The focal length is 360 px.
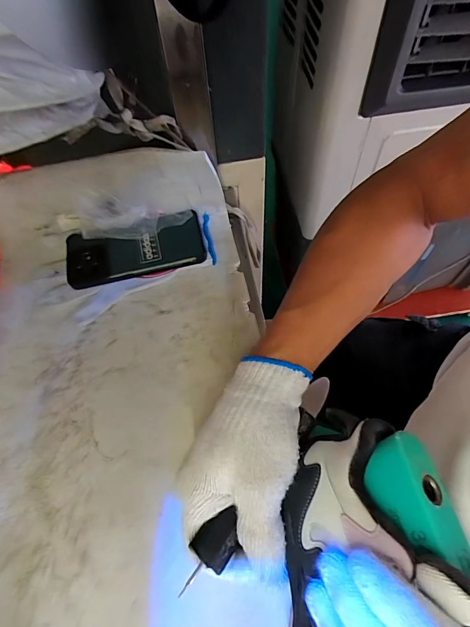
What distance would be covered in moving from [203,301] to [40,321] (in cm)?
18.6

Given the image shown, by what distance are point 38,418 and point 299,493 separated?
0.862ft

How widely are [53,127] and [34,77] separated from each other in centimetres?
3.2

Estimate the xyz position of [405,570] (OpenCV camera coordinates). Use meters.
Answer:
(0.093, 0.140, 0.197)

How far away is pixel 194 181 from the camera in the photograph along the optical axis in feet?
1.503

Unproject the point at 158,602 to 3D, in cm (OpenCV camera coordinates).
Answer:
(-6.0, 22.7, 28.5)

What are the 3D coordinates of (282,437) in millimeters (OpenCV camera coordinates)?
(32, 85, 247)

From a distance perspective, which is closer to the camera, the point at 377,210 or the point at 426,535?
the point at 426,535

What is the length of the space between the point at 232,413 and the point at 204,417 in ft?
0.356

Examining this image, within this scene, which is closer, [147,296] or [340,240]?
[340,240]

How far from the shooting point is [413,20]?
1.423 ft

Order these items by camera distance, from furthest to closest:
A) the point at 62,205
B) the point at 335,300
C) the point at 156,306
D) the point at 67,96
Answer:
the point at 62,205
the point at 156,306
the point at 335,300
the point at 67,96

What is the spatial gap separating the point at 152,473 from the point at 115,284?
21.6cm

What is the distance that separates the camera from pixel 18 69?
0.204 metres

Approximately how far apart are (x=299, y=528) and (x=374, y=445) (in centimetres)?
8.2

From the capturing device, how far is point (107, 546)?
0.305 meters

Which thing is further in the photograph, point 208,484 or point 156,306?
point 156,306

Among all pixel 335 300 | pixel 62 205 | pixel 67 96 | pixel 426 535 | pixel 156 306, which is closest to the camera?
pixel 426 535

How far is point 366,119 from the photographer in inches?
21.64

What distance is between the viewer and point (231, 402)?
263mm

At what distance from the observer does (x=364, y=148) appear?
60.2 cm

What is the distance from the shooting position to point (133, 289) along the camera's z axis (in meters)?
0.429

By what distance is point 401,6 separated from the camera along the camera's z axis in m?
0.417
